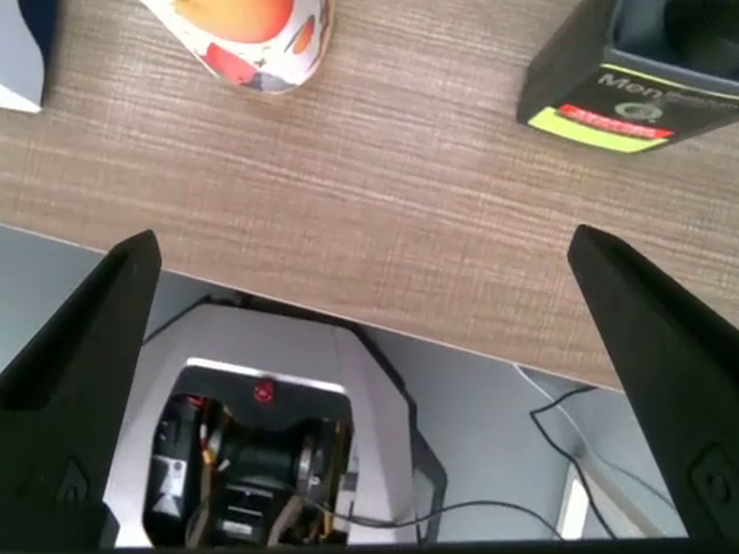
<question>So is the dark bottle at 658,68 further from the camera than 8 cm, would you say?
[A] Yes [B] No</question>
<answer>A</answer>
<question>Taking depth into account, what's the distance between the dark bottle at 658,68 and pixel 600,473?
[A] 589.2 cm [B] 100.2 cm [C] 326.4 cm [D] 180.8 cm</question>
<answer>B</answer>
<question>Is pixel 255,47 nearer the camera than pixel 327,362, or is it the reverse?
[A] pixel 255,47 [B] pixel 327,362</question>
<answer>A</answer>
